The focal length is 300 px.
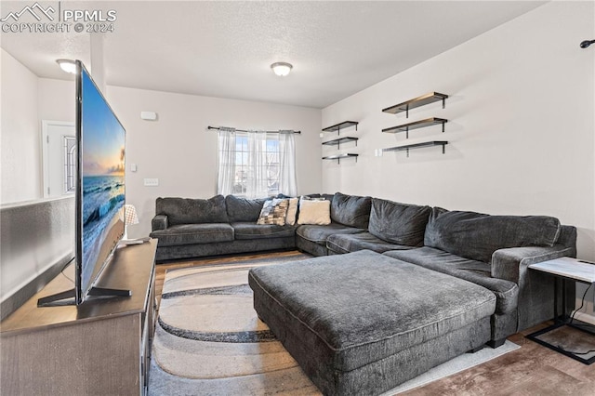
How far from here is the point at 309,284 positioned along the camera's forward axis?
186 centimetres

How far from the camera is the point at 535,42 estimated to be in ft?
8.25

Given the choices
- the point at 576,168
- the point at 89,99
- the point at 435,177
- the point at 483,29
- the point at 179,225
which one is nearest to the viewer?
the point at 89,99

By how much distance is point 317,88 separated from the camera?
14.9 ft

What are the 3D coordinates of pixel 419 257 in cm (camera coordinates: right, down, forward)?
(104, 51, 252)

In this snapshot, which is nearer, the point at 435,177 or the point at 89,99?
the point at 89,99

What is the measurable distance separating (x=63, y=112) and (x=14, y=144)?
90 centimetres

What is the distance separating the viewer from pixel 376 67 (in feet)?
12.2

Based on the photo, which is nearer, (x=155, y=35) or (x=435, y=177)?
(x=155, y=35)

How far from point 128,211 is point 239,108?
8.18 feet

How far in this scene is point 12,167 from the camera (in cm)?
346

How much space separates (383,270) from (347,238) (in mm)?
1318

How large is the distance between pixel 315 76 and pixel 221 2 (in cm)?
188

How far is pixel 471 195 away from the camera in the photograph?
3.07 m

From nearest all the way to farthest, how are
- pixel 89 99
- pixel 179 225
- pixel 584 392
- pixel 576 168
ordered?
1. pixel 89 99
2. pixel 584 392
3. pixel 576 168
4. pixel 179 225

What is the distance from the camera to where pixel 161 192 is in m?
4.73

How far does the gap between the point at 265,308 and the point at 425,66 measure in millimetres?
3277

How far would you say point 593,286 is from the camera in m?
2.21

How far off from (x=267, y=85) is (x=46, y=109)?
9.93 ft

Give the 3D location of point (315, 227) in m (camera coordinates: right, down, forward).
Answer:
(0.26, 0.42, 4.24)

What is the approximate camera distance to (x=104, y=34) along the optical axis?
110 inches

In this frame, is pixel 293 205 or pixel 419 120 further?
pixel 293 205

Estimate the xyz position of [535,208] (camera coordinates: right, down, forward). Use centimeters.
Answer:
(203, 9, 255)
